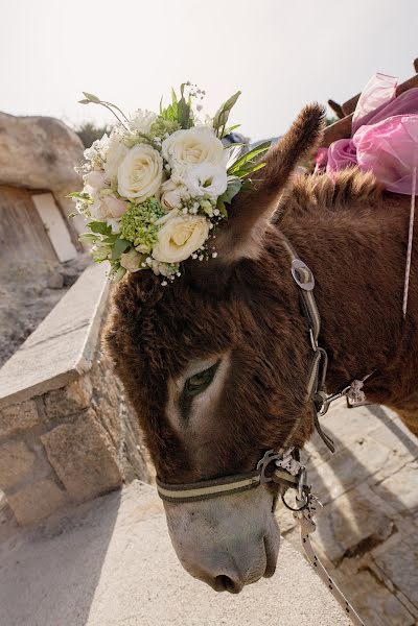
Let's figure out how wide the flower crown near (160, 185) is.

25.6 cm

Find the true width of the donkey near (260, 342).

46.7 cm

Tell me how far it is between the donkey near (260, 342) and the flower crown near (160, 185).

26.4 cm

